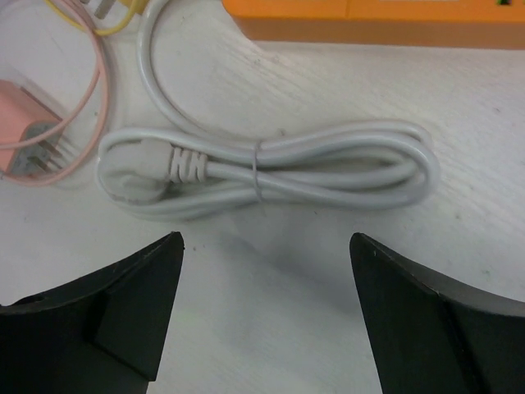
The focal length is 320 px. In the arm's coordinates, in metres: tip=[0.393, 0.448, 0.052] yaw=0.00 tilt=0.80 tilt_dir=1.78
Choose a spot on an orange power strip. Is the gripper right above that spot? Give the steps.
Orange power strip: at (477, 24)
Spot straight below the gripper: (279, 227)
Offset right in the picture: about 0.084 m
Offset up in the picture: about 0.090 m
Picture right, in the arm's axes = (cos(yaw), sin(yaw)) = (cos(0.00), sin(0.00)) = (1.000, 0.000)
Picture up, in the arm's axes = (-sin(yaw), cos(yaw)) = (0.000, 1.000)
Move = offset right * picture right + offset up * picture up = 0.084 * (1.000, 0.000) + 0.090 * (0.000, 1.000) = (0.084, 0.090) m
Target = tip + move = (0.393, 0.448) + (0.084, 0.090) = (0.477, 0.538) m
Distance to move = sqrt(0.084^2 + 0.090^2) = 0.123 m
Lined up (within 0.02 m)? 0.123 >= 0.02, so no
